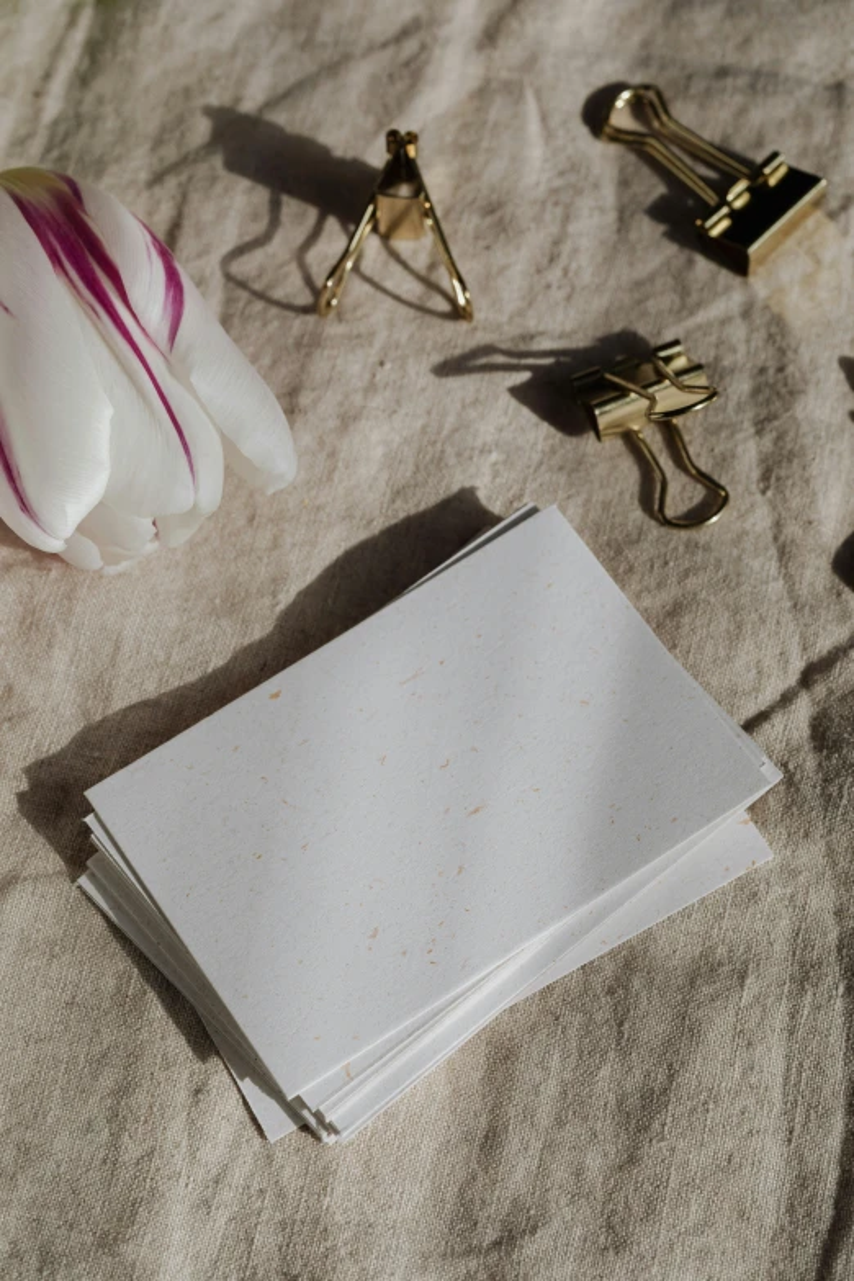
Hey, how wide's the gold binder clip at <745, 198>? 1.7 cm
I need the length of the stack of white paper at <424, 827>. 8.1 cm
how far away is the white tulip petal at <198, 344> from the camera in this shot 24.0 cm
